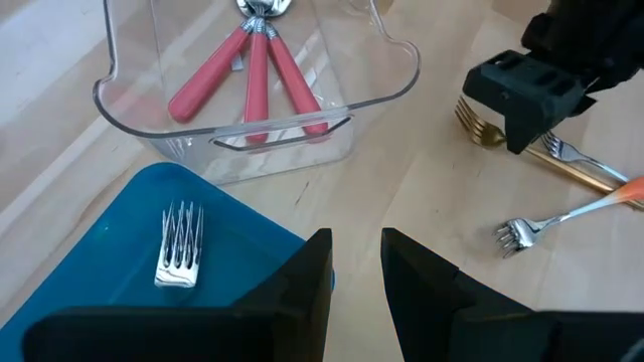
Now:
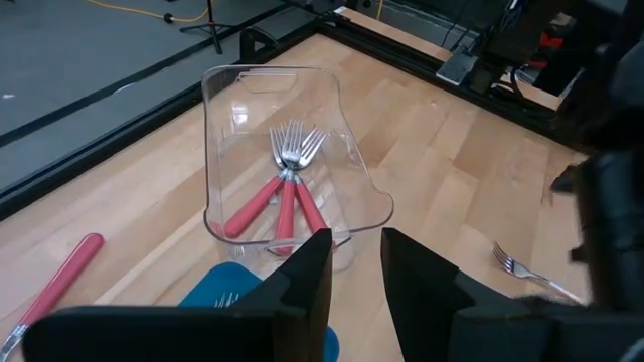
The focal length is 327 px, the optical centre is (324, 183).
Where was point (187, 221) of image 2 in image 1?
[116, 101]
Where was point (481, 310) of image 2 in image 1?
on the gripper
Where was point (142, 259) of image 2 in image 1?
[56, 158]
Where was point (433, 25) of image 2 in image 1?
out of view
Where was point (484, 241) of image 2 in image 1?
hidden
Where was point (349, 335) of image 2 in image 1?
[348, 243]
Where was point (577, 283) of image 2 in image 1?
[637, 165]
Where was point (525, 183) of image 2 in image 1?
hidden
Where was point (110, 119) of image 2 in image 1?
out of view
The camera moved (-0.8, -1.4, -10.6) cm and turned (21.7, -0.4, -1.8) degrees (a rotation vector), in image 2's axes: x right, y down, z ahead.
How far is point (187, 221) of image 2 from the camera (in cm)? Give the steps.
Same point in image 1: (116, 101)
Lens distortion: small
Corrected for the turn = (116, 101) rotated by (-21.7, 0.4, 1.8) degrees = (125, 221)
Shift in x = 125 − 187 = -62 px
Pixels from centre = 125 − 324 = -199 px
Depth = (focal length × move right − pixels from centre × move ahead) ÷ shift = (327 × (-0.8) − (-199) × (-10.6)) ÷ (-62) = (-261.6 − 2109.4) ÷ (-62) = -2371 ÷ (-62) = 38.2 cm
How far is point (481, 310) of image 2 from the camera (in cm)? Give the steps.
Same point in image 1: it moves with the camera, so can't triangulate
Estimated depth ≈ 5.7 cm
